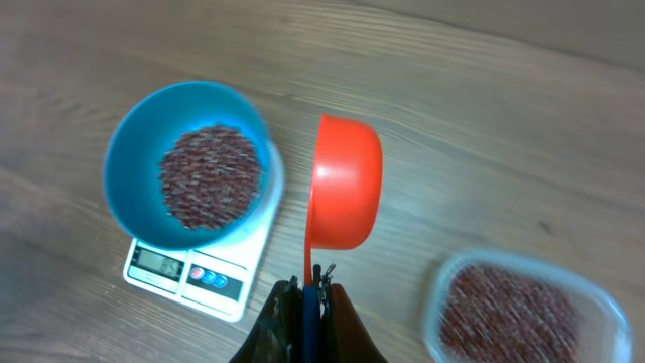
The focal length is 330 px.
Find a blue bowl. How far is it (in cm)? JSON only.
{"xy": [188, 106], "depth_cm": 35.4}
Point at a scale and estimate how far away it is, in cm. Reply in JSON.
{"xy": [203, 277], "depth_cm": 36.9}
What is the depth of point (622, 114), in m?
0.378
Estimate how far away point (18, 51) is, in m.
0.489
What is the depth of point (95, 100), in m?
0.457
